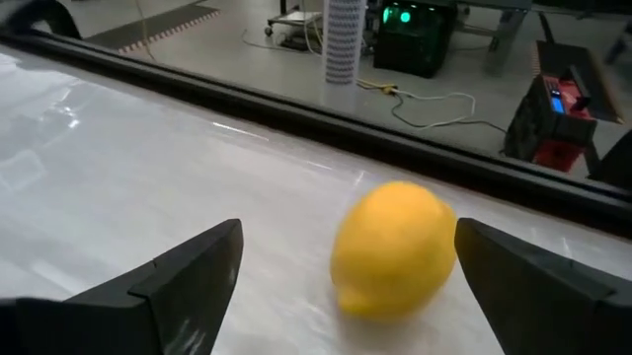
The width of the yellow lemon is 5.3 cm.
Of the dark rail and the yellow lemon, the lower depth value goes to the yellow lemon.
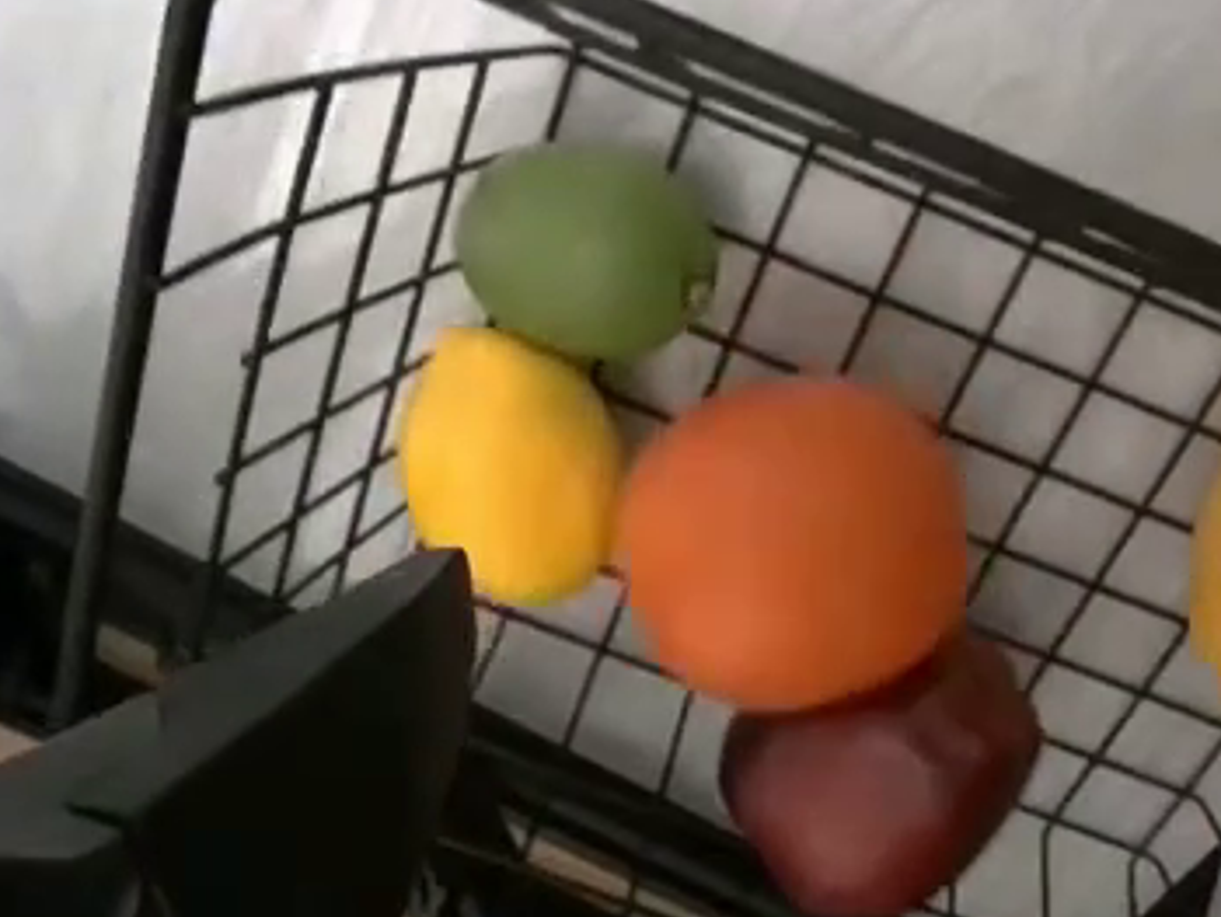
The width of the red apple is 7.5 cm.
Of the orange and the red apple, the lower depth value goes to the orange.
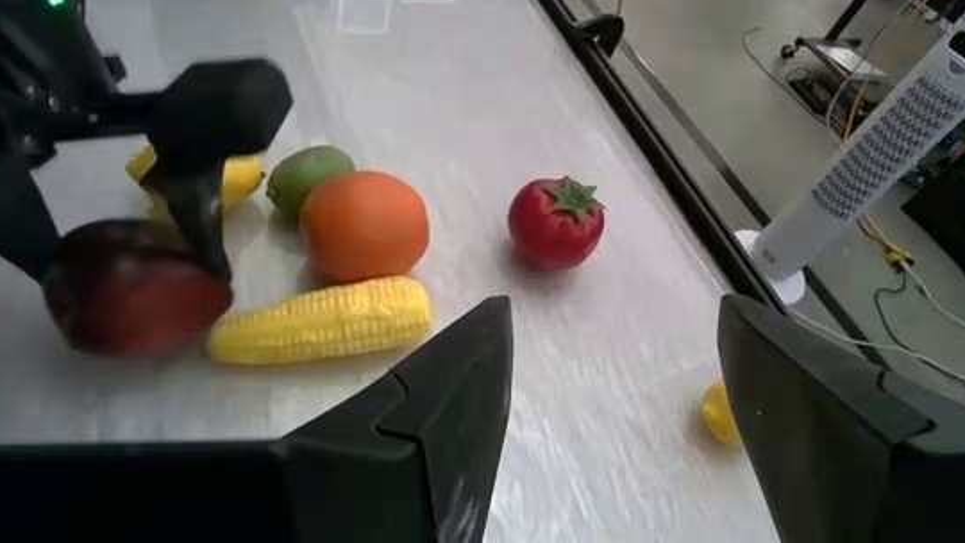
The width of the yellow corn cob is 4.0 cm.
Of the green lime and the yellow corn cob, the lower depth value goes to the yellow corn cob.
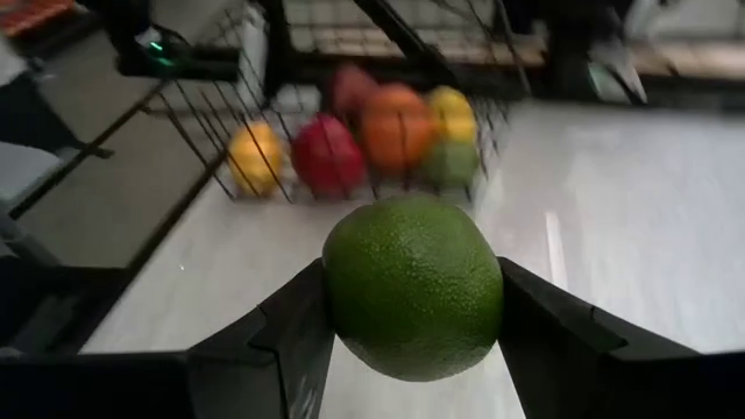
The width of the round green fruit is 4.2 cm.
